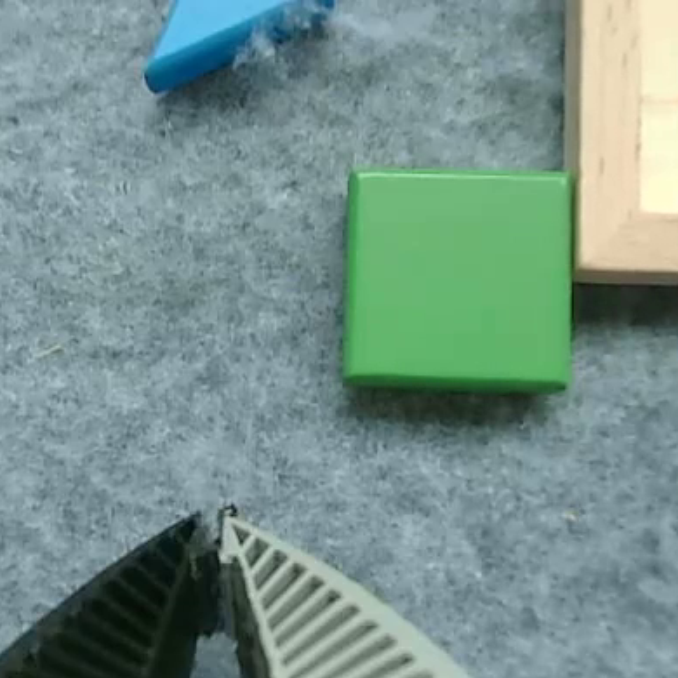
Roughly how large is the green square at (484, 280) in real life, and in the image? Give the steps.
True size ≈ 3.5 cm
Edge pixels: (347, 279), (571, 282)
Size in pixels = √((571 - 347)² + (282 - 279)²) = 224 px
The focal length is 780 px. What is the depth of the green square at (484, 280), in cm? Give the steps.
Distance = focal length · true size / size in pixels = 780 · 3.5 / 224 = 12.2 cm
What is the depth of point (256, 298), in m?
0.136
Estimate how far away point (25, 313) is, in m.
0.139
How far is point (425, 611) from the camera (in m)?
0.131
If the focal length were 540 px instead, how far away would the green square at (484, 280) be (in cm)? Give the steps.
Distance = focal length · true size / size in pixels = 540 · 3.5 / 224 = 8.4 cm
